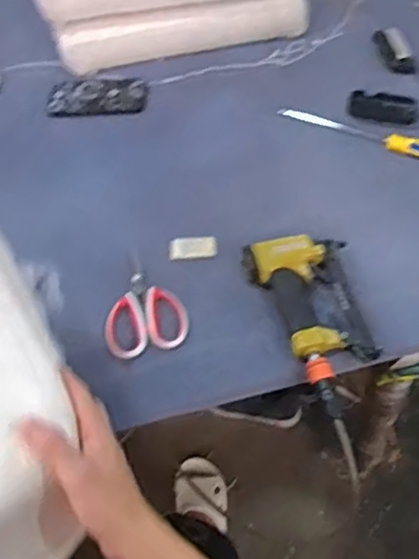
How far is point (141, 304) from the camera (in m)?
0.84
